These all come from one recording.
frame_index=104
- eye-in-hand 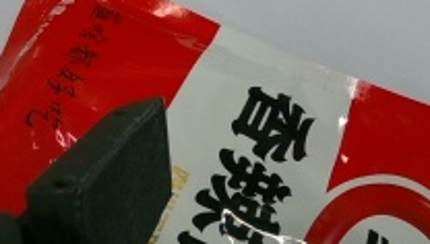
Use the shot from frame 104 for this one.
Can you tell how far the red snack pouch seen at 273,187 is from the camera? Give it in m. Around 0.144 m.
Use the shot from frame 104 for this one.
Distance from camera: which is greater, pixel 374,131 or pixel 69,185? Pixel 374,131 is the more distant one.
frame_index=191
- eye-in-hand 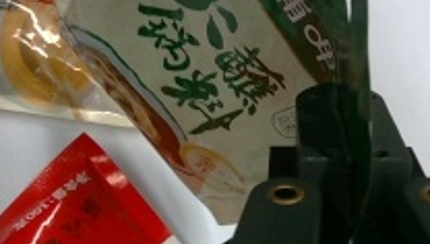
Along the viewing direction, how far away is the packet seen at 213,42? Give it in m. I'd say 0.117 m.
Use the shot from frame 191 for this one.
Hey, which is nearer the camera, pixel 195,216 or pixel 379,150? Pretty sure it's pixel 379,150.
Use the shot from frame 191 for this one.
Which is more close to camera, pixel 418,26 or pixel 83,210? Pretty sure it's pixel 83,210.
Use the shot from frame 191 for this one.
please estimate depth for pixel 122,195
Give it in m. Approximately 0.236 m.
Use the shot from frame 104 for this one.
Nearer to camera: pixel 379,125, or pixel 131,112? Pixel 131,112 is closer to the camera.
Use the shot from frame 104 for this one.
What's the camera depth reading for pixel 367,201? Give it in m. 0.145 m, roughly.
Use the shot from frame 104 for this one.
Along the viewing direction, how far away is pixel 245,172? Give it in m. I'd say 0.145 m.
